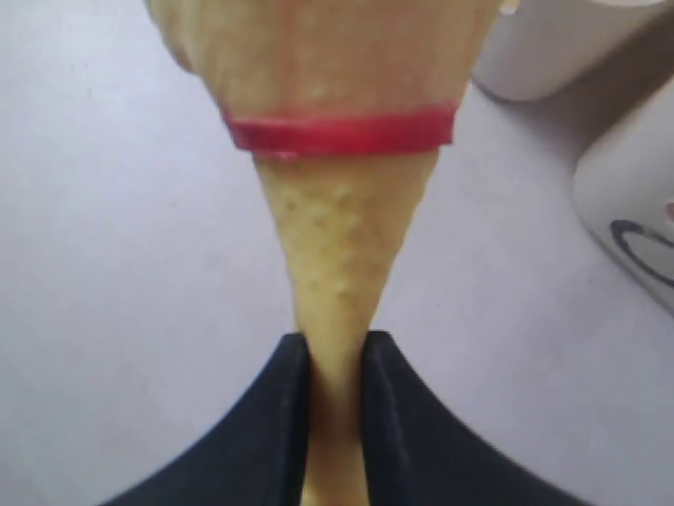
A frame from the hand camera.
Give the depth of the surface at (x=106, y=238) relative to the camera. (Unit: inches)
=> About 15.4 in.
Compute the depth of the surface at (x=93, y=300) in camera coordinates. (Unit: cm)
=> 38.3 cm or so.
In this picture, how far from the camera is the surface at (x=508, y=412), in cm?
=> I'd say 37.2 cm.
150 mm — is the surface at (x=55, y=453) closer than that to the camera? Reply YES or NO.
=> NO
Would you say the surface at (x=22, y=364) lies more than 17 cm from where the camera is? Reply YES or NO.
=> YES
